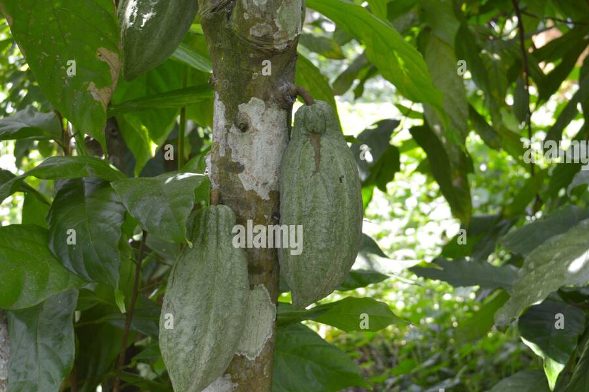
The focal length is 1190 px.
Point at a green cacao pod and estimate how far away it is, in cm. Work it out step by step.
Pixel: (319, 205)
Opposite edges: (315, 300), (319, 101)
Size in pixels = sqrt((319 - 315)**2 + (300 - 101)**2) = 199 px
Physical size ~ 15.8 cm
Distance = focal length * physical size / size in pixels = 1190 * 15.8 / 199 = 94.5 cm
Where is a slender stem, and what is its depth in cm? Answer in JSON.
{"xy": [117, 374], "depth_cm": 119.6}
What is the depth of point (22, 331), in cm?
110.1
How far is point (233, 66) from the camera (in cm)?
94.5
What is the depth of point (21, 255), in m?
1.055
